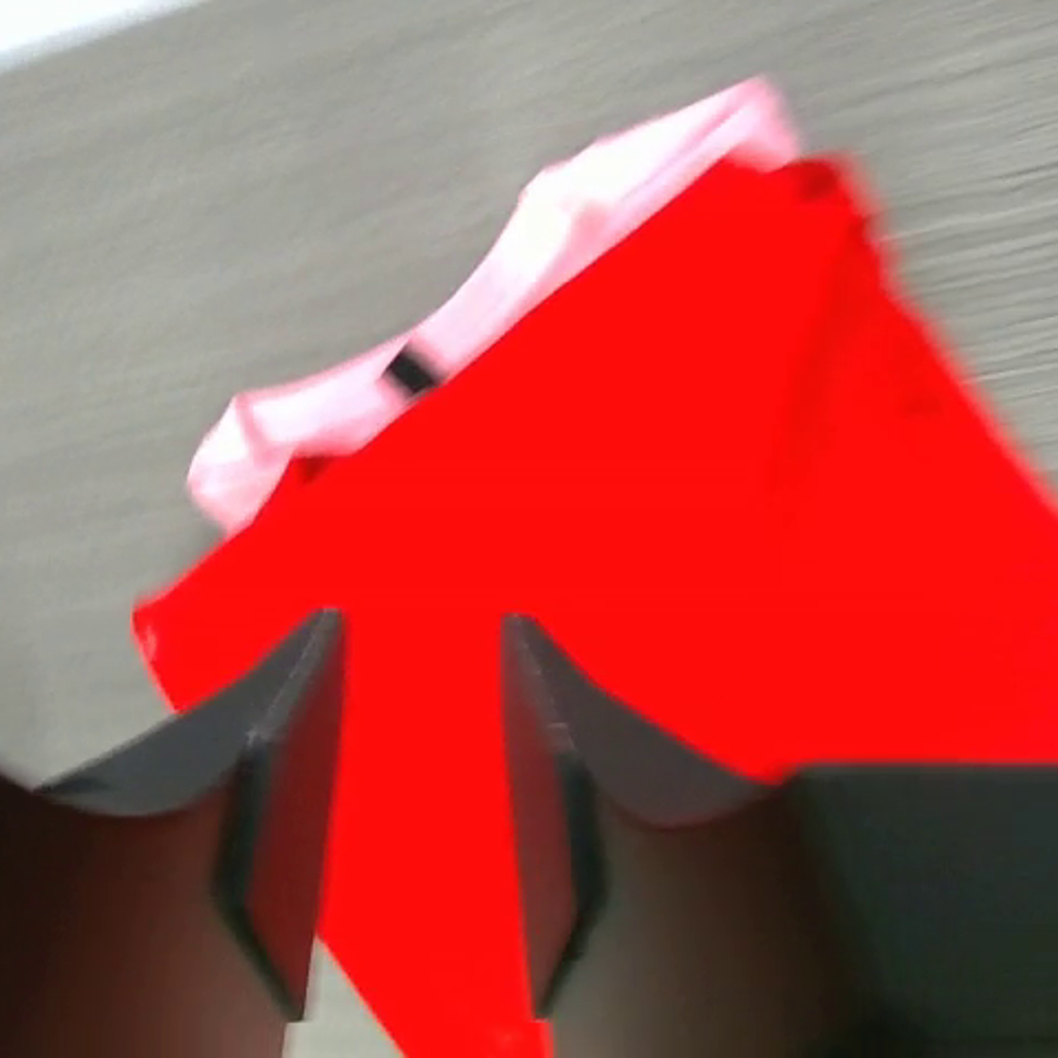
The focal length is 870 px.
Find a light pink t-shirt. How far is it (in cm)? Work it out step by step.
Location: (589, 199)
Opposite edges: (188, 483), (777, 93)
Size in the image = sqrt((777 - 188)^2 + (483 - 93)^2) = 706 px
Actual size: about 24.5 cm
Distance from the camera = focal length * actual size / size in the image = 870 * 24.5 / 706 = 30.2 cm
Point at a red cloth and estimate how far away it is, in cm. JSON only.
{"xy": [765, 519], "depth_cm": 24.6}
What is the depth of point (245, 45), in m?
0.321
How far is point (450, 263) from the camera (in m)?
0.303
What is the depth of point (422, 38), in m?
0.304
